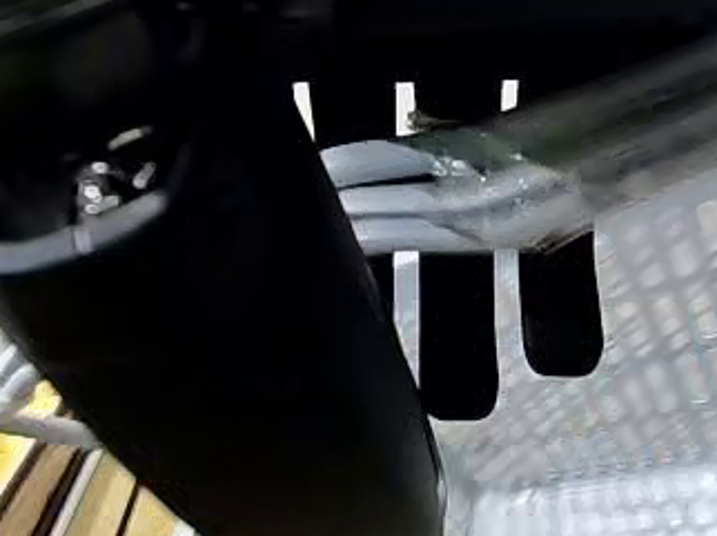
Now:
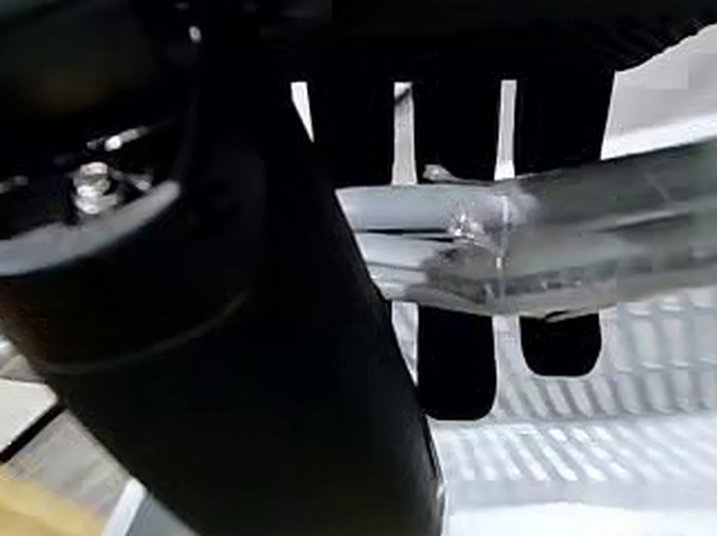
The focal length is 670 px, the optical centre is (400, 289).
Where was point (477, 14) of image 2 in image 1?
on the gripper
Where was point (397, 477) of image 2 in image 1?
on the gripper
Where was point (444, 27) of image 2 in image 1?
on the gripper
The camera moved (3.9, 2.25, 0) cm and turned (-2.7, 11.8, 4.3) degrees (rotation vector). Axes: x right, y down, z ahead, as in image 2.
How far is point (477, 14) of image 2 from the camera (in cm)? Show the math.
Same point in image 1: it moves with the camera, so can't triangulate
Depth ≈ 5.6 cm
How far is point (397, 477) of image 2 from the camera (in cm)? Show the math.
Same point in image 1: it moves with the camera, so can't triangulate
Depth ≈ 7.6 cm
